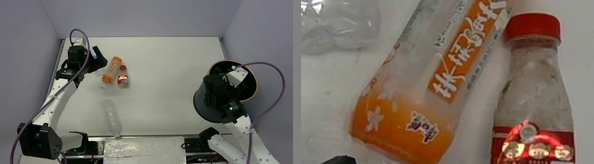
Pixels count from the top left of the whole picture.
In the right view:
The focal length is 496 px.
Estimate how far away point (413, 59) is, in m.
0.293
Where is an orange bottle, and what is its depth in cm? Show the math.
Position in the image: (448, 54)
Edges: (394, 44), (471, 89)
Size in pixels = sqrt((471 - 394)^2 + (89 - 44)^2) = 89 px
True size ≈ 5.4 cm
Distance = focal length * true size / size in pixels = 496 * 5.4 / 89 = 30.1 cm
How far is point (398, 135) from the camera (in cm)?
28.0
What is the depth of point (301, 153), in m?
0.315
